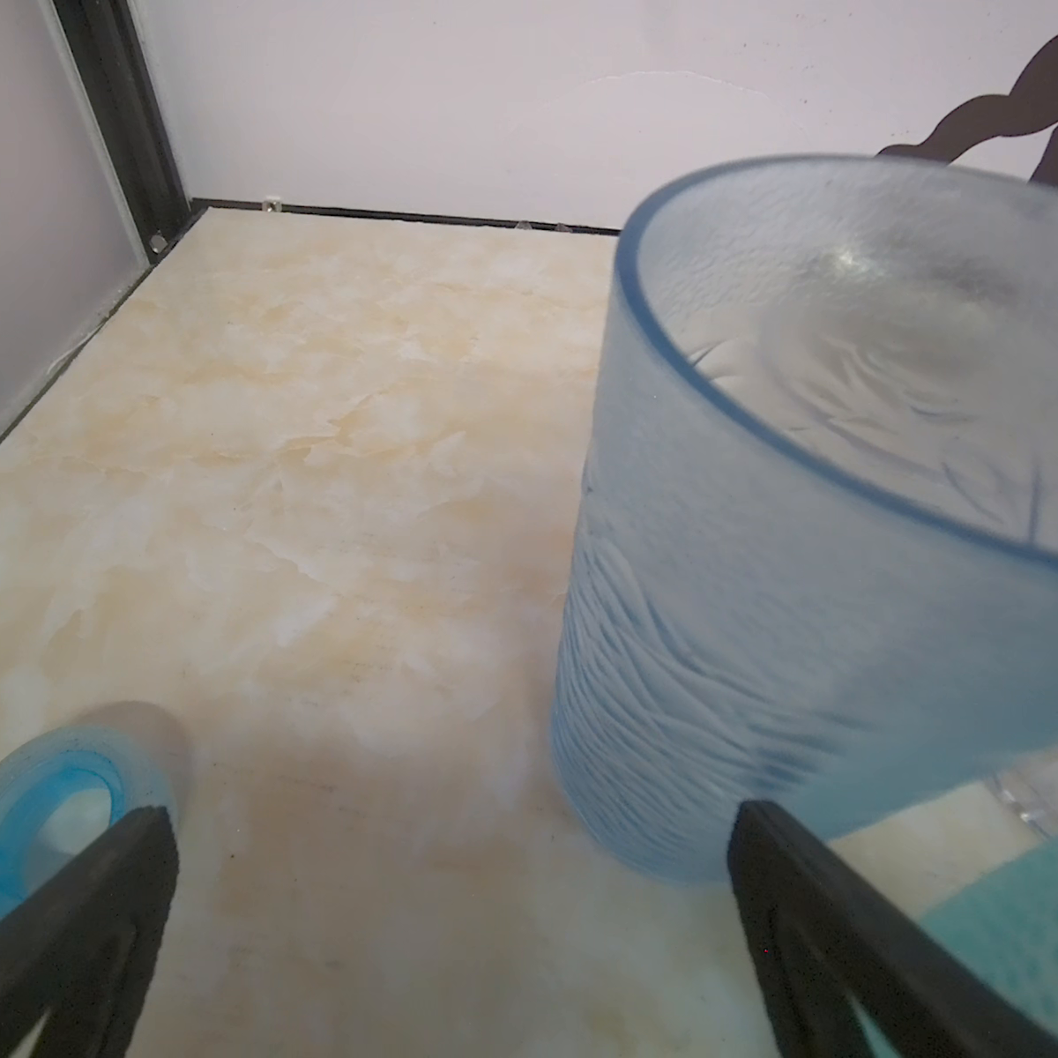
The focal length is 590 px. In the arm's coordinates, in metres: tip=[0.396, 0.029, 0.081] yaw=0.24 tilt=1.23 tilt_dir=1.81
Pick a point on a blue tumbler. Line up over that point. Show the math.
Blue tumbler: pixel (875, 549)
Going straight down, the gripper lands at: (444, 939)
Offset right in the image: about 0.037 m
Offset up in the image: about 0.004 m
Image right, in the arm's axes = (cos(yaw), sin(yaw)) = (cos(0.24), sin(0.24)) = (0.971, 0.238)
Image up, in the arm's axes = (-sin(yaw), cos(yaw)) = (-0.238, 0.971)
Move = offset right * image right + offset up * image up = 0.037 * (0.971, 0.238) + 0.004 * (-0.238, 0.971) = (0.035, 0.013) m
New position = tip + move = (0.396, 0.029) + (0.035, 0.013) = (0.431, 0.042) m
Distance to move = sqrt(0.035^2 + 0.013^2) = 0.037 m
Lined up to begin with (within 0.02 m)? 0.037 >= 0.02, so no
